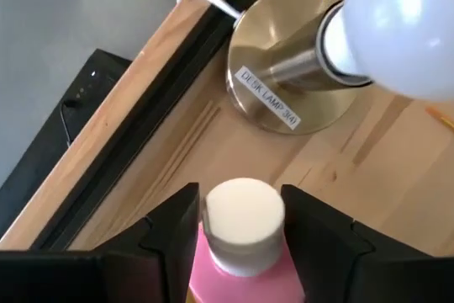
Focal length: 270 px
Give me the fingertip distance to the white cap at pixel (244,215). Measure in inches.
Around 0.8 in.
